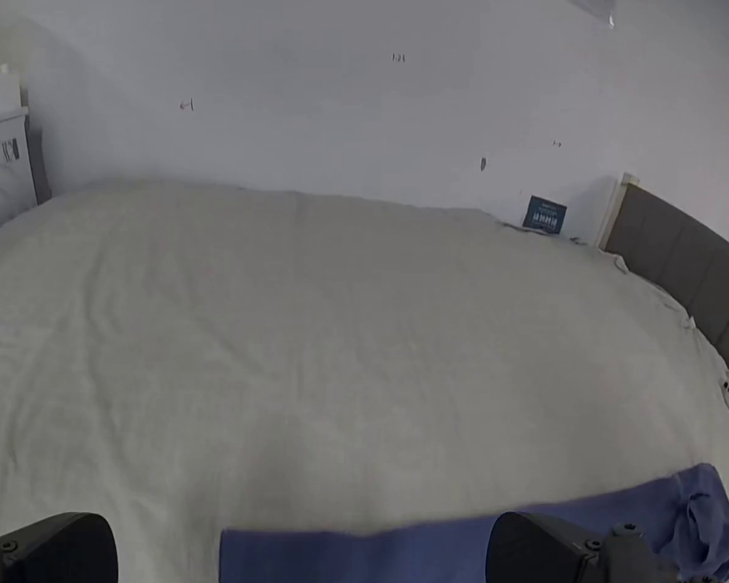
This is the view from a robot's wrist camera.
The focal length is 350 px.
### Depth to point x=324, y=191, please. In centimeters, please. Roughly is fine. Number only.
113

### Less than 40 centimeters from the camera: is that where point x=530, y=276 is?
no

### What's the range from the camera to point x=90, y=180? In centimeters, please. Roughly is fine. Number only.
98

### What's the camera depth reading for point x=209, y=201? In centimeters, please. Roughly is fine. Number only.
83

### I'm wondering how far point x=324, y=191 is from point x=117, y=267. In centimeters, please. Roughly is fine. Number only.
75

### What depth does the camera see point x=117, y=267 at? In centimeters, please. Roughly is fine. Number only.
48

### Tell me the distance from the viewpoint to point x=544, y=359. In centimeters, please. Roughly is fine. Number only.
48

